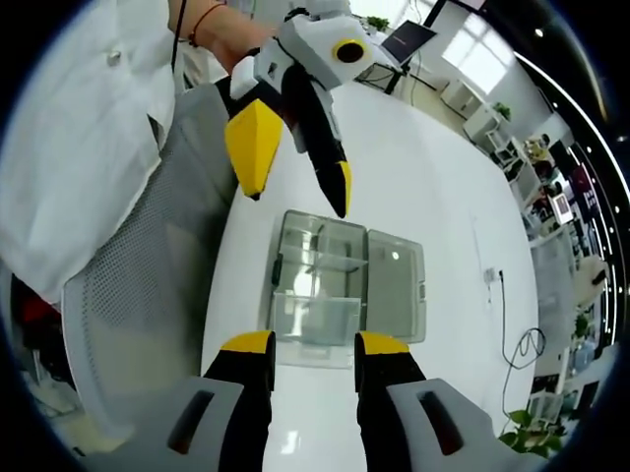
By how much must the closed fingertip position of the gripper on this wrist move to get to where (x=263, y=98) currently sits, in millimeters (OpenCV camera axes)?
(-29, -130, -44)

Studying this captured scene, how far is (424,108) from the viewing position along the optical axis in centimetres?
251.5

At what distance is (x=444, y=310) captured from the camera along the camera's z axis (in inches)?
13.05

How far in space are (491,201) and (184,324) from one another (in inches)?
36.82

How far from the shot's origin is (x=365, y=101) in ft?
1.749

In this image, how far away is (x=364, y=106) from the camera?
51.7 centimetres

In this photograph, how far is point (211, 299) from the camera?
242 mm

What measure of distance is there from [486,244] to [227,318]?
64.9 cm

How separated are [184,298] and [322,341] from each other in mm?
179

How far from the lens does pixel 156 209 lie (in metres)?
0.181

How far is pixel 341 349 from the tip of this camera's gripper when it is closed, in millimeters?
122

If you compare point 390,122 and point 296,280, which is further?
point 390,122

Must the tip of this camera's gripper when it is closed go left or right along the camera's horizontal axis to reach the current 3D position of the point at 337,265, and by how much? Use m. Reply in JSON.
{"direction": "right", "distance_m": 0.026}

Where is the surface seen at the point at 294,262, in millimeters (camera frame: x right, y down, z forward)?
(-30, 31, 290)

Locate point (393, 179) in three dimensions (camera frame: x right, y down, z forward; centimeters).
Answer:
(16.7, -13.2, 41.6)

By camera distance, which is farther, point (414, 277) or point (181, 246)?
point (414, 277)

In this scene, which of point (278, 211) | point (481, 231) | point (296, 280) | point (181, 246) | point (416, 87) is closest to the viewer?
point (181, 246)

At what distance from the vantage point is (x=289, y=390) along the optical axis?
22.2 cm

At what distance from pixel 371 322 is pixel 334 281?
0.079m

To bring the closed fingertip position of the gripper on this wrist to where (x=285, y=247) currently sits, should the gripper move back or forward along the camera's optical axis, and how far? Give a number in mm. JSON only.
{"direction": "forward", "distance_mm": 120}

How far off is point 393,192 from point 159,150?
40.6 centimetres

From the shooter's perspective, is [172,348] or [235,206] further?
[235,206]

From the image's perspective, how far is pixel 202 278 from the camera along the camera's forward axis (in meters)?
0.251

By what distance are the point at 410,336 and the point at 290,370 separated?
0.591 ft

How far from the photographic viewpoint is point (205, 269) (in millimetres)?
258

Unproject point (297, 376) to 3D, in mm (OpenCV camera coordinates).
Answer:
(-24, 180, 233)

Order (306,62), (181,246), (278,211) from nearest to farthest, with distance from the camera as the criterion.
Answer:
1. (306,62)
2. (181,246)
3. (278,211)
